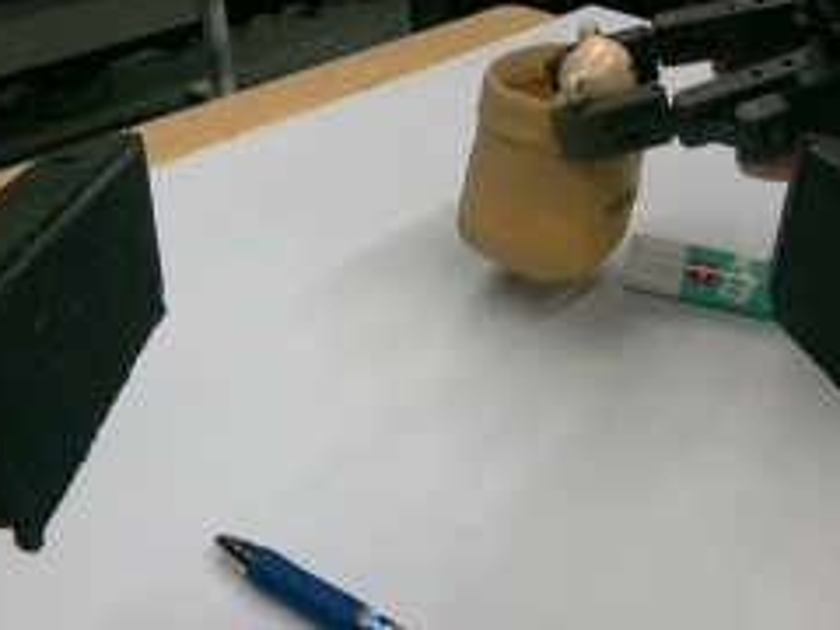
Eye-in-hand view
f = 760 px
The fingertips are 0.17m off the work surface.
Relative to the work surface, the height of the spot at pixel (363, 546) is 0.00m.
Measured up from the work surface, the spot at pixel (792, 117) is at 0.12m.
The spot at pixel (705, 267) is 0.02m above the work surface.
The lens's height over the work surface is 0.23m.
